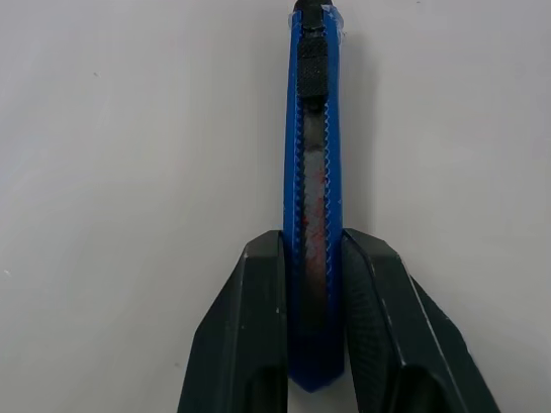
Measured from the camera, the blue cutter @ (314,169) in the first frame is 10 centimetres away.
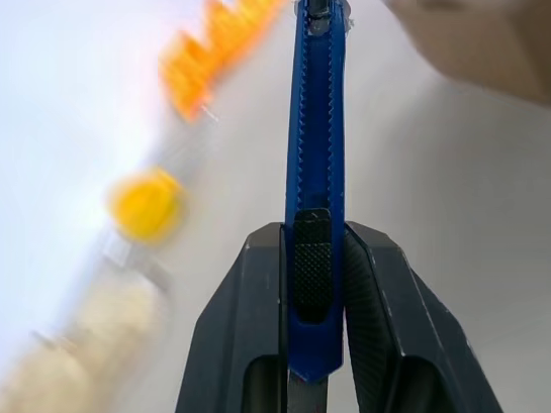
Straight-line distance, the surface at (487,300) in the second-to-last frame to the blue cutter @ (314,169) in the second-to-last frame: 5 centimetres.
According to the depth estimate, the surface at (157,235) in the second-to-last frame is 11 centimetres from the camera.
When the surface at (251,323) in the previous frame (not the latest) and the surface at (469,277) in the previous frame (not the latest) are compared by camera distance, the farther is the surface at (469,277) in the previous frame (not the latest).
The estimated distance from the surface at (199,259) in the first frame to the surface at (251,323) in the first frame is 5 centimetres.
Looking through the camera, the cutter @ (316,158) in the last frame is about 10 centimetres away.
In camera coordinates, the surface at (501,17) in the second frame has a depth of 17 centimetres.
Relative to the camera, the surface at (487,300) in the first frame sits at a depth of 9 centimetres.
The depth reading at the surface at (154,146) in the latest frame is 66 centimetres.
